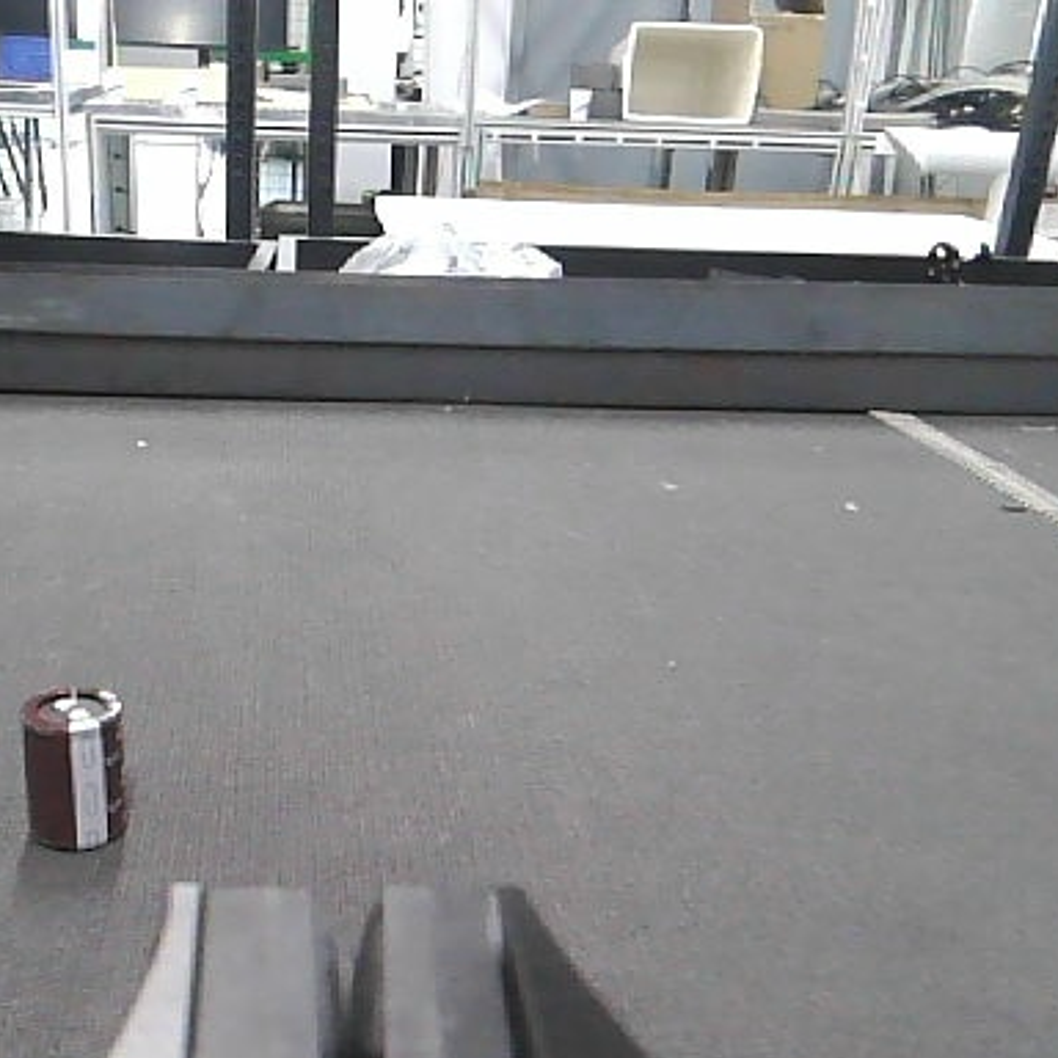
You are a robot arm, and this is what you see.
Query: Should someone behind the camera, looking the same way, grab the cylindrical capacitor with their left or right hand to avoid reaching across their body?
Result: left
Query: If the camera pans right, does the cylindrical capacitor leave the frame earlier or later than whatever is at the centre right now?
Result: earlier
